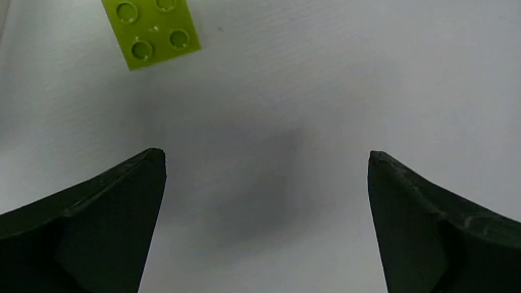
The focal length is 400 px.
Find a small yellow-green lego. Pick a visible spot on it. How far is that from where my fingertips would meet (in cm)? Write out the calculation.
Where the fingertips would meet: at (264, 159), depth ≈ 14.9 cm
Small yellow-green lego: at (149, 17), depth ≈ 16.8 cm
Forward = object depth − fingertip depth = 16.8 − 14.9 = 1.9 cm
Right of the fingertips ≈ -4.9 cm
Down from the fingertips ≈ -5.7 cm
Straight-line distance = √(forward² + right² + down²) = √(1.9² + (-4.9)² + (-5.7)²) = 7.8 cm
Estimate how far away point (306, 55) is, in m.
0.210
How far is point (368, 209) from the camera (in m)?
0.253
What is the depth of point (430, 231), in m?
0.086
